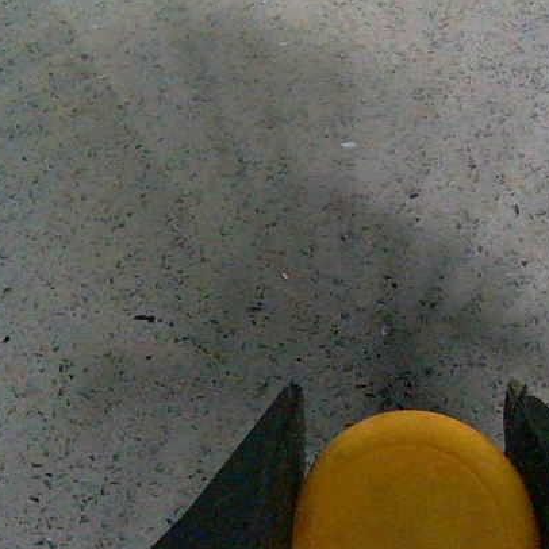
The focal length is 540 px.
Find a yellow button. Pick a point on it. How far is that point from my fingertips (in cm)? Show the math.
Where the fingertips would meet: pixel (398, 400), depth ≈ 10.2 cm
Yellow button: pixel (415, 514), depth ≈ 7.8 cm
Ahead = object depth - fingertip depth = 7.8 - 10.2 = -2.4 cm
Right of the fingertips ≈ 0.0 cm
Down from the fingertips ≈ 1.2 cm
Straight-line distance = sqrt(ahead^2 + right^2 + down^2) = sqrt((-2.4)^2 + 0.0^2 + 1.2^2) = 2.7 cm
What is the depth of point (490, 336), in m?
0.164
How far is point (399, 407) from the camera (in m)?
0.157
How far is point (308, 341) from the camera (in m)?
0.165
